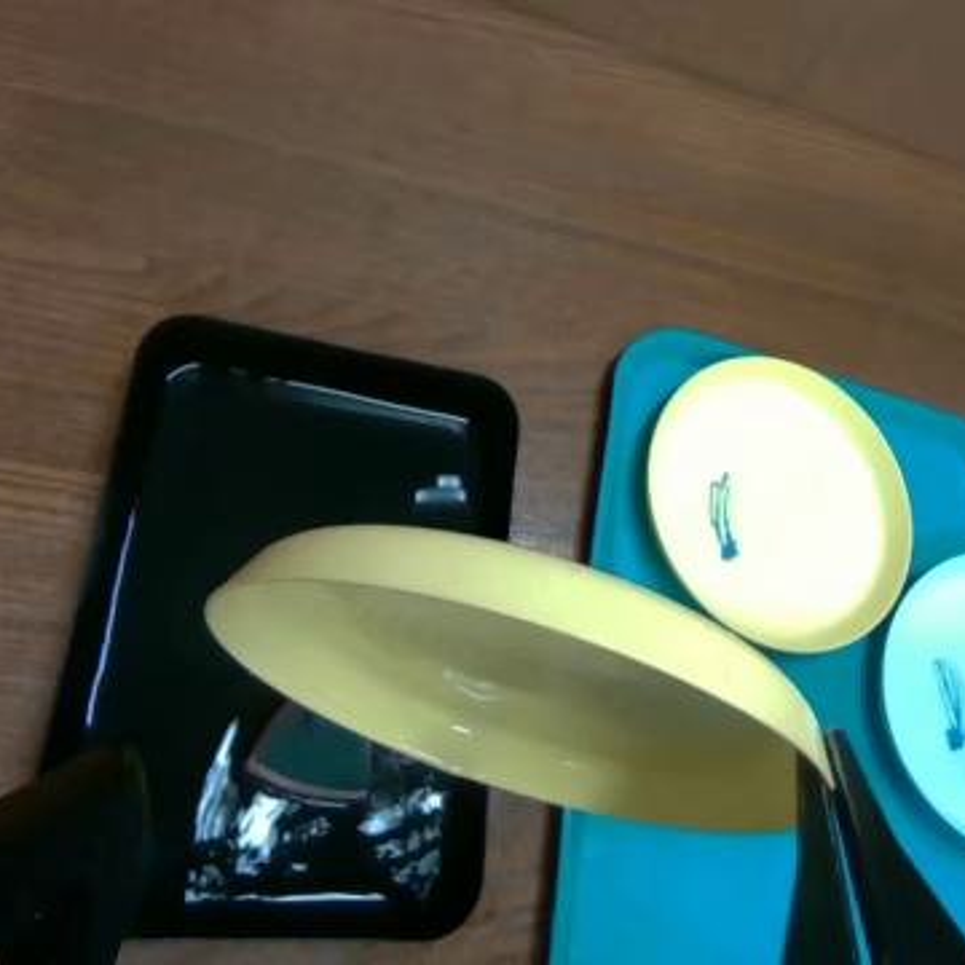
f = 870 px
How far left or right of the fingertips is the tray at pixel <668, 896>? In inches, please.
2.0 in to the right, approximately.
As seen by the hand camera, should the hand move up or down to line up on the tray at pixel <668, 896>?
Head down to aim at the tray at pixel <668, 896>.
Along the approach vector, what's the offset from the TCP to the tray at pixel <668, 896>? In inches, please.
About 9.5 in along the axis.
